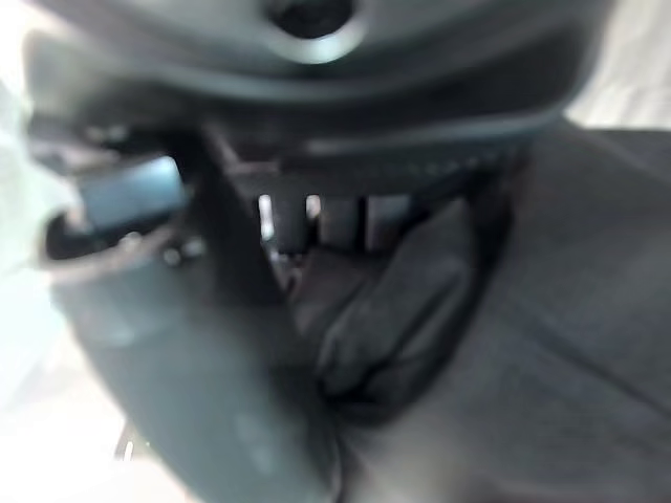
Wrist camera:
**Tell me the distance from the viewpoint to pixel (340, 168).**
It's 7.2 centimeters away.

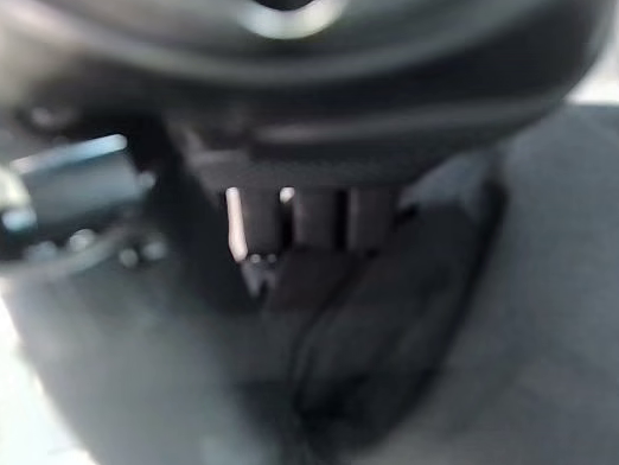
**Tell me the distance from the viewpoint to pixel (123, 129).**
It's 5.8 centimeters away.

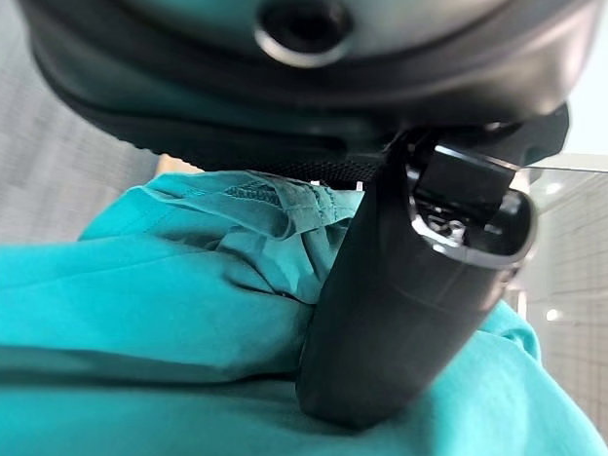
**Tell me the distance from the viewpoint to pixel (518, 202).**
It's 6.0 centimeters away.

